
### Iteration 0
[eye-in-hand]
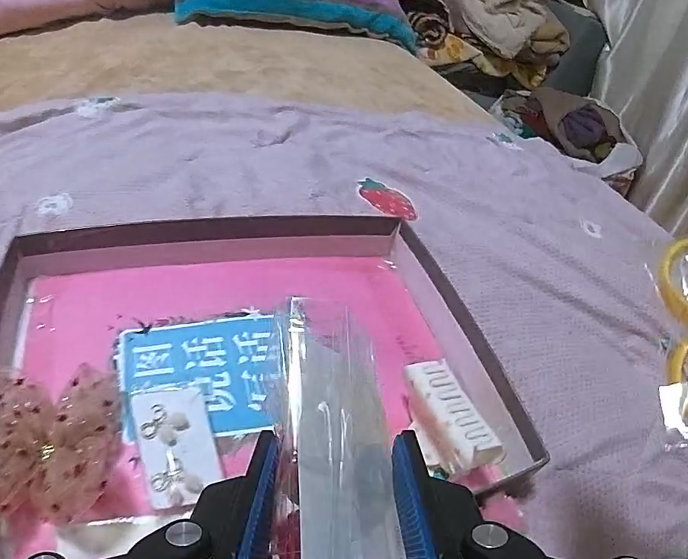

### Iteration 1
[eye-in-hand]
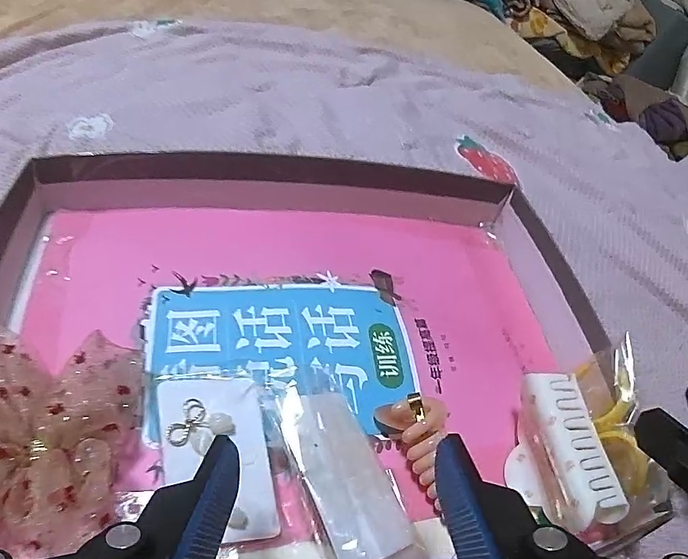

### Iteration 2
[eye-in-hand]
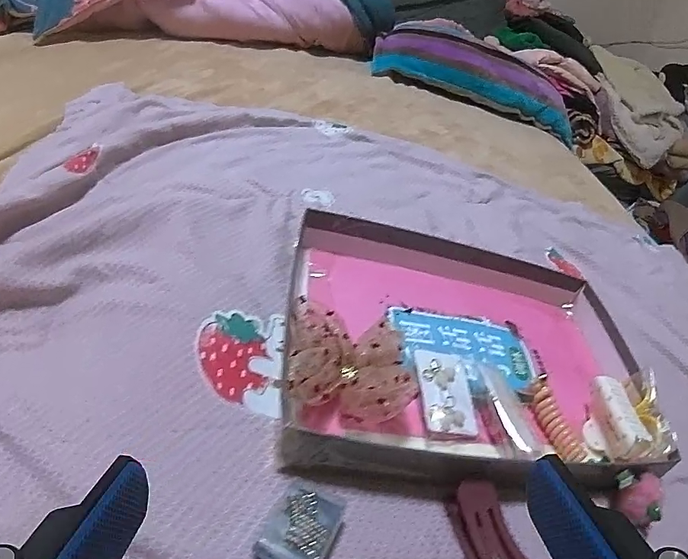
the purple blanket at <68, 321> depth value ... 27.6 centimeters
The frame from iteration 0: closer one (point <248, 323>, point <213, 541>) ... point <213, 541>
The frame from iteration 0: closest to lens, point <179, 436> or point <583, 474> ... point <179, 436>
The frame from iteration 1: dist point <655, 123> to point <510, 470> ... 149.6 centimeters
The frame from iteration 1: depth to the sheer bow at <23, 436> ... 12.9 centimeters
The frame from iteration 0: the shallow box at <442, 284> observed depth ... 33.4 centimeters
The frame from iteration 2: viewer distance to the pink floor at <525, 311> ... 43.3 centimeters
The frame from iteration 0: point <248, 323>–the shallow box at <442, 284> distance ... 14.0 centimeters
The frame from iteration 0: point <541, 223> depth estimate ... 50.5 centimeters
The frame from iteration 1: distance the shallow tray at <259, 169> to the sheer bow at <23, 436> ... 18.4 centimeters
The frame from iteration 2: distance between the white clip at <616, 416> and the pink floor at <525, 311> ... 15.5 centimeters
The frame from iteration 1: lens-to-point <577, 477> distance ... 15.6 centimeters
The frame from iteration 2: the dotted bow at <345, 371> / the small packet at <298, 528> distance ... 10.3 centimeters
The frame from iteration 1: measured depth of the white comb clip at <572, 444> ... 16.8 centimeters
